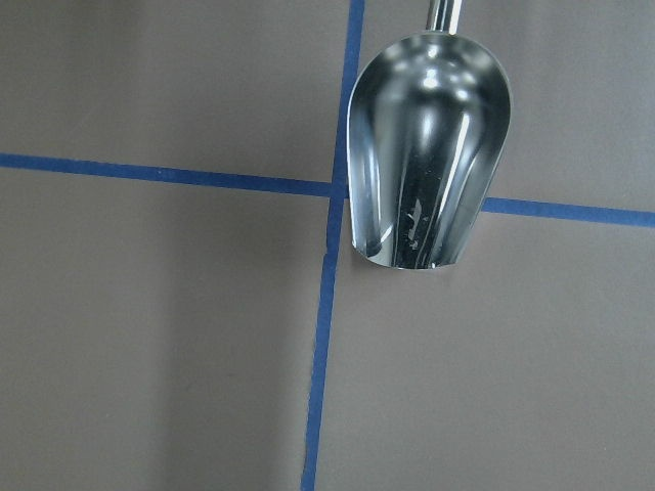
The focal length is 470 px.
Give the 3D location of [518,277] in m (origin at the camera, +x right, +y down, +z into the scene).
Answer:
(0.130, 0.023, 0.326)

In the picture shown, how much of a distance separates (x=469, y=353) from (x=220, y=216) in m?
0.199

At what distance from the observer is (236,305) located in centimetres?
33.8

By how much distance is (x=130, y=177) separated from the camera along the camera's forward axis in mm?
338

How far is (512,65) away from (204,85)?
0.211 meters

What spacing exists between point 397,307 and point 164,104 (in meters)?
0.218

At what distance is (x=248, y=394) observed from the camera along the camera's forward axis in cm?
34.1

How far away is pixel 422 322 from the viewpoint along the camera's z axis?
0.331 meters

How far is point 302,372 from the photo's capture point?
33.8 cm

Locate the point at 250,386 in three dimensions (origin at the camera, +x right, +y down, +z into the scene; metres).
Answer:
(-0.057, 0.102, 0.341)

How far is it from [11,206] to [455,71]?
322mm

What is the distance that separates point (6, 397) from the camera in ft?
1.156

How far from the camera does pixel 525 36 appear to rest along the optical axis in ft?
1.039

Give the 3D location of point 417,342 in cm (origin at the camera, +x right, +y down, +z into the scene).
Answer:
(6.2, 6.9, 33.2)

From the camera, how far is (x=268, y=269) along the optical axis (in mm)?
336

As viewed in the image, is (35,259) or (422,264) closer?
(422,264)

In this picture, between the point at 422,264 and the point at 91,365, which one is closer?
the point at 422,264

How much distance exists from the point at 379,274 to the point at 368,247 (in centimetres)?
3.0

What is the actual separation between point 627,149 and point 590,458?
0.214 m

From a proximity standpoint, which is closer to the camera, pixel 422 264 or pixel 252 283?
pixel 422 264

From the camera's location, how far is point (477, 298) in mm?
328
